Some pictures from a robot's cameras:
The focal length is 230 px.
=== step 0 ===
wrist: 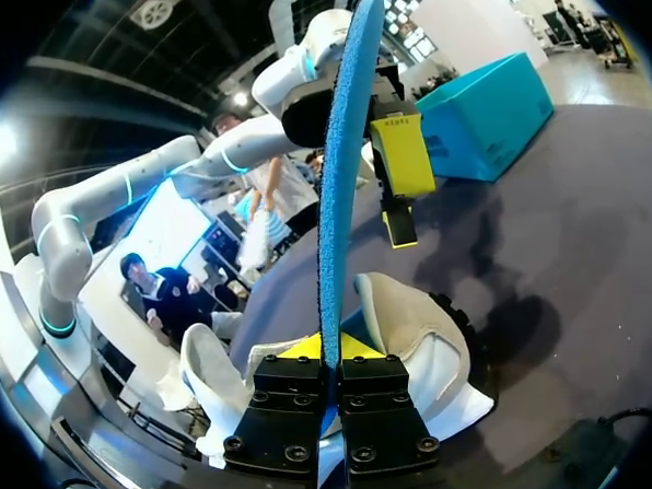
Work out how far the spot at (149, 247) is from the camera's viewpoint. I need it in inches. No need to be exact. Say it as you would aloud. seventy-one inches
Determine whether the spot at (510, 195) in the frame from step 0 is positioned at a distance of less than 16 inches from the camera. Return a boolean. true
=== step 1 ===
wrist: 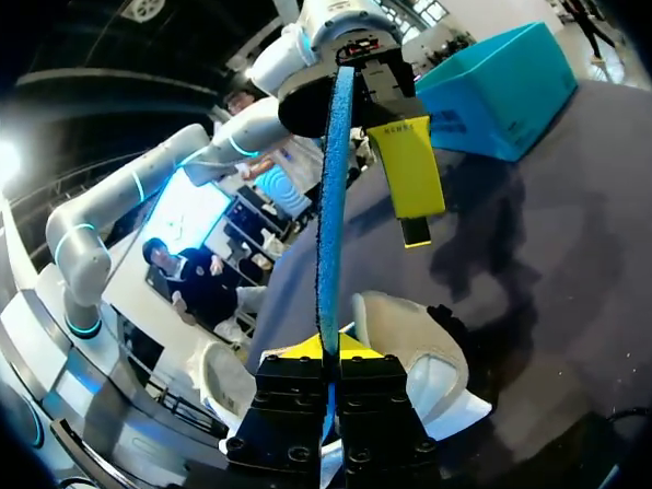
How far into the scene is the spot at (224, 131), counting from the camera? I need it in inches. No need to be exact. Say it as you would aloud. seventeen inches
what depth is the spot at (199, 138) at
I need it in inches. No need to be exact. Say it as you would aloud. nineteen inches
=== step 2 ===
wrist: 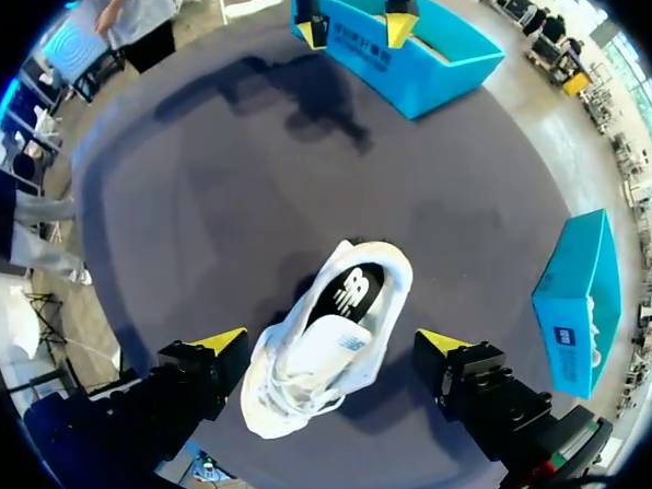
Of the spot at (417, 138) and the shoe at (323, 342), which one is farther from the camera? the spot at (417, 138)
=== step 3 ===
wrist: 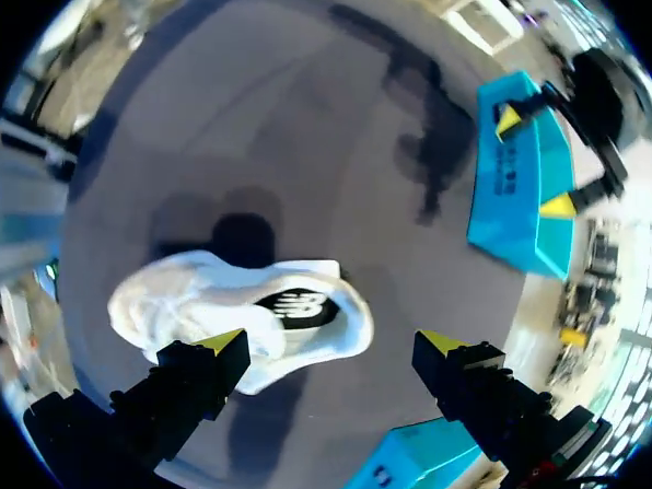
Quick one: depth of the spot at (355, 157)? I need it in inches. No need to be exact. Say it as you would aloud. eleven inches
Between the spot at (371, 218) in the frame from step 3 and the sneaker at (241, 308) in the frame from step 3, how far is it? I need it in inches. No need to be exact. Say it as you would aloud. eight inches
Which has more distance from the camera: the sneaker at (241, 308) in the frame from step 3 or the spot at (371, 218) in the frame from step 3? the spot at (371, 218) in the frame from step 3
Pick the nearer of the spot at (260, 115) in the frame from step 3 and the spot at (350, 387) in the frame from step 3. the spot at (260, 115) in the frame from step 3
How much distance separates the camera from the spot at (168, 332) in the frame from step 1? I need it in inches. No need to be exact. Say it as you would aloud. ninety-three inches
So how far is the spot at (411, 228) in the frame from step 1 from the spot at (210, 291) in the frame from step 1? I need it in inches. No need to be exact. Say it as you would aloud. seventy-three inches
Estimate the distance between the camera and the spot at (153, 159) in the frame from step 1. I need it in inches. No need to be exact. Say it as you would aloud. fifteen inches
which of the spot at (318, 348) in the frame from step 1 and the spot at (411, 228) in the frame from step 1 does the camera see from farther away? the spot at (411, 228) in the frame from step 1
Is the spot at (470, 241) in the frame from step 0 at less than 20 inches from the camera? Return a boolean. true
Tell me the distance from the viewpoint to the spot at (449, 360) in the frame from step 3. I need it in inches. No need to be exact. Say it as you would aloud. three inches
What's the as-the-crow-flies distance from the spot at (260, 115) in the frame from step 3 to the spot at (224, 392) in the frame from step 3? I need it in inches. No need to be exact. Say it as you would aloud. eleven inches
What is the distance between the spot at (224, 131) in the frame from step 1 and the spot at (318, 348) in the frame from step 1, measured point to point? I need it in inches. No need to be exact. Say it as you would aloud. nineteen inches
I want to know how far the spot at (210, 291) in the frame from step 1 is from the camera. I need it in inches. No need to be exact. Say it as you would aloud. sixty-six inches
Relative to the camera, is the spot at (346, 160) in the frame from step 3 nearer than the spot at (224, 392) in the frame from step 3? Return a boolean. false
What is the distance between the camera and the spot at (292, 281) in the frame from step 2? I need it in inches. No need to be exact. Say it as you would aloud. eleven inches
